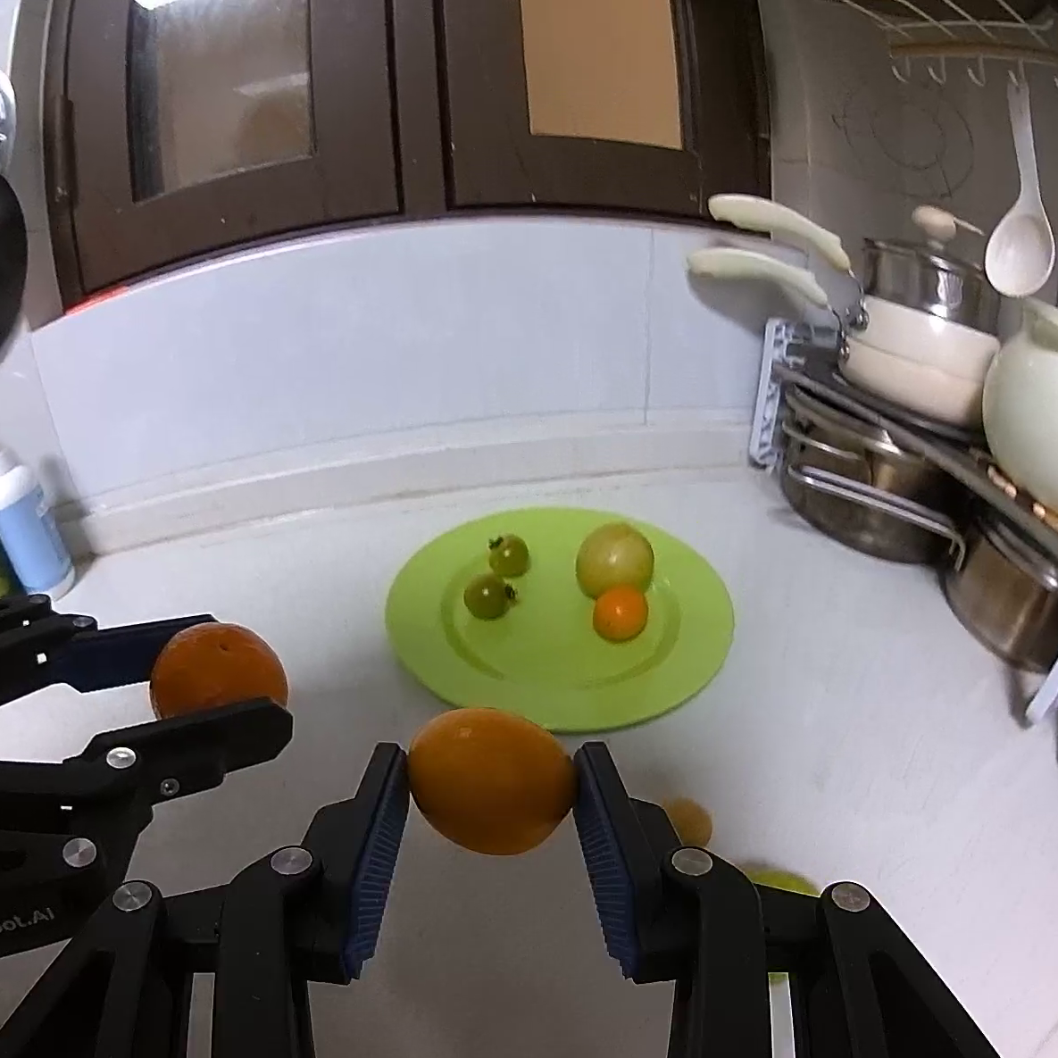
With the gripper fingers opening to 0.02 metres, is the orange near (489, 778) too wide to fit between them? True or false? True
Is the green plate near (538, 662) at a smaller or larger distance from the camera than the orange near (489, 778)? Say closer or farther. Farther
